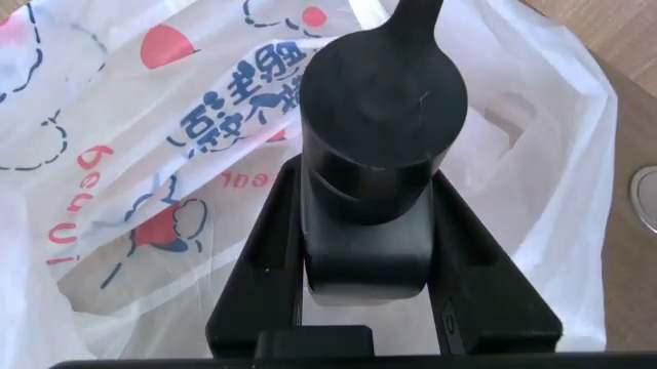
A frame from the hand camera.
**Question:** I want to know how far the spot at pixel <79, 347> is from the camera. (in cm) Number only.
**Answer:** 17.2

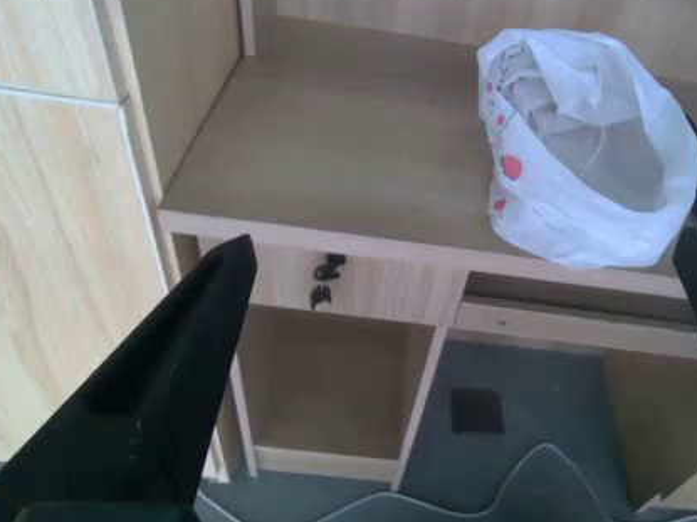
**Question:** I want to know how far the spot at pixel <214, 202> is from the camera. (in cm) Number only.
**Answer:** 51.0

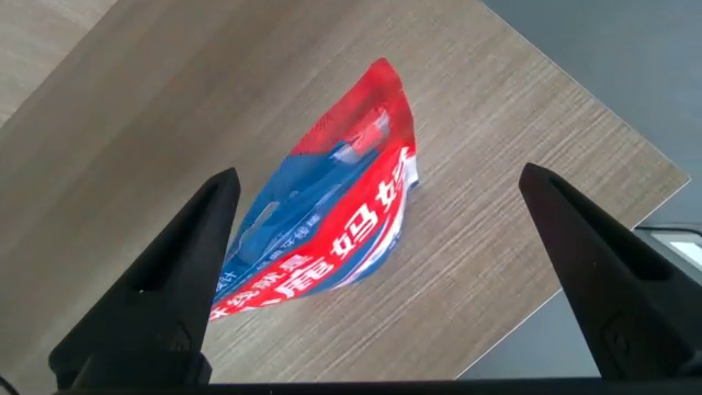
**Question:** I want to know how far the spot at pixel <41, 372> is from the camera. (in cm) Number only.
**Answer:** 33.9

